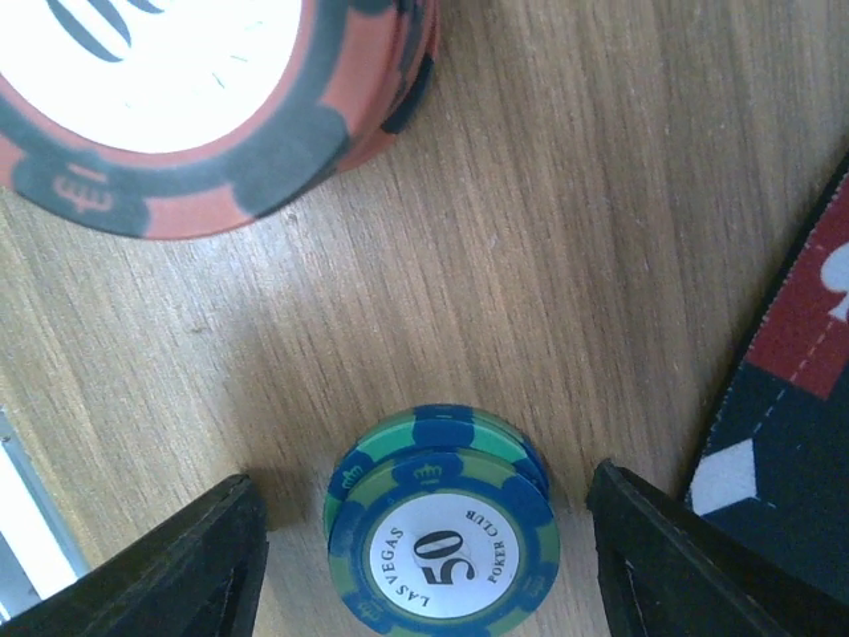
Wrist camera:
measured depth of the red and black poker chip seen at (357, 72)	4.0 cm.
